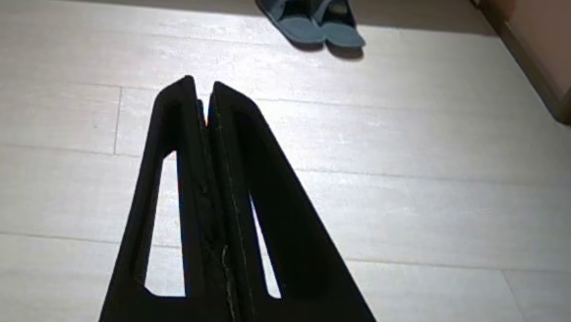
What distance is the surface at (309, 88) from the camera at in m? Round it. approx. 1.34 m
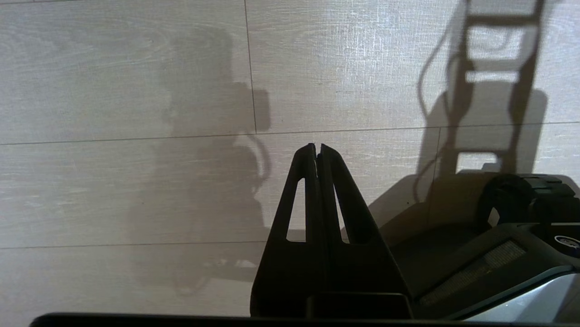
What distance is the surface at (305, 80) from the camera at in m? Round it. approx. 0.43 m
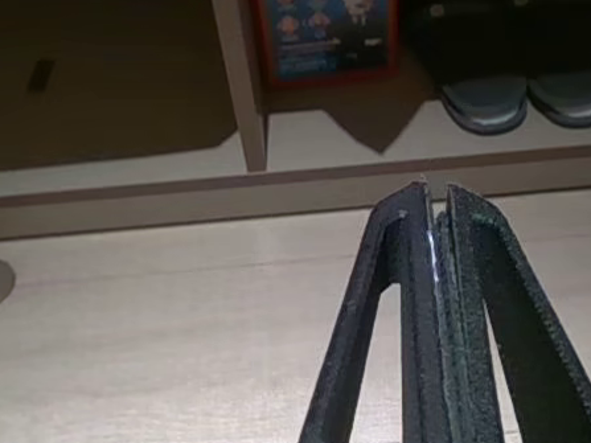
What distance is the surface at (336, 73) from the camera at in m? Round it. approx. 0.87 m
